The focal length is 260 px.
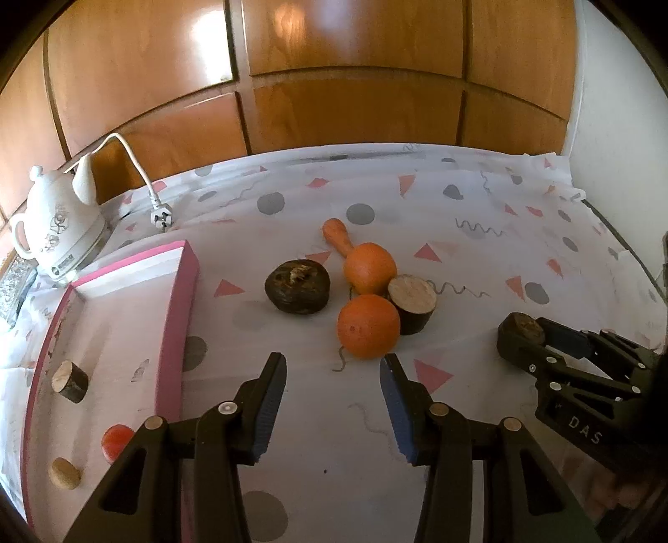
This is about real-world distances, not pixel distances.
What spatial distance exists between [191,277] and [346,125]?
1.125ft

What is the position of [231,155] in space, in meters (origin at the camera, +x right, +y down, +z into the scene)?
(-0.167, -0.226, 0.362)

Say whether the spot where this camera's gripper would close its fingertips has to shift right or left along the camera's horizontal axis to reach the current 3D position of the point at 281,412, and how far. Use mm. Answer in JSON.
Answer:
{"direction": "left", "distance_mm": 29}

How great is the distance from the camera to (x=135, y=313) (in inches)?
7.26

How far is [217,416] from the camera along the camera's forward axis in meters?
0.07

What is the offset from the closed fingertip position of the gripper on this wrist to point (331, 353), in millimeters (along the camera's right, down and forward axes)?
(0, 6, 33)

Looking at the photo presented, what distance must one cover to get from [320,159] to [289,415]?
14.70 inches

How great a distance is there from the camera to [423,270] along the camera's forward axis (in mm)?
214

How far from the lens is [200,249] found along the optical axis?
9.21 inches

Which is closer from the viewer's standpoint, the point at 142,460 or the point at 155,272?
the point at 142,460

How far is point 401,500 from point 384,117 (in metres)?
0.48

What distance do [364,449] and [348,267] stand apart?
4.82 inches

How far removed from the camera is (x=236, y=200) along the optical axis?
1.007 ft

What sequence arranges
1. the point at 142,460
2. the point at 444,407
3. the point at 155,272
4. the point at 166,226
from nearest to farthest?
the point at 142,460, the point at 444,407, the point at 155,272, the point at 166,226

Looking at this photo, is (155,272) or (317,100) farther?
(317,100)

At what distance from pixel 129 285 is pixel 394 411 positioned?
10.65 inches

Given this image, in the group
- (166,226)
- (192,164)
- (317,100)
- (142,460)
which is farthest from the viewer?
(192,164)

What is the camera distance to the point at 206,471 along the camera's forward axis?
0.05 m

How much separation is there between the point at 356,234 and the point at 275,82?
0.941 feet

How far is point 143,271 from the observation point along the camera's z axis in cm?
20.6

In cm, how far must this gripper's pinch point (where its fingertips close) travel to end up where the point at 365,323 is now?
2.9

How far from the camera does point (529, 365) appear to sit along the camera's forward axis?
11.5 cm

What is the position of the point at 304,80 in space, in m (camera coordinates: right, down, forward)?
(-0.041, -0.324, 0.296)

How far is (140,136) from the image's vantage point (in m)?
0.28

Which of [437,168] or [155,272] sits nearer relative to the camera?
[155,272]

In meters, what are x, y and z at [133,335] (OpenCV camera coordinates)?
(-0.168, 0.038, 0.168)

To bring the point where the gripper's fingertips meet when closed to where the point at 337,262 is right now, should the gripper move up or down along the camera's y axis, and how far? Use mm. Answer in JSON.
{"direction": "up", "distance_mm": 60}
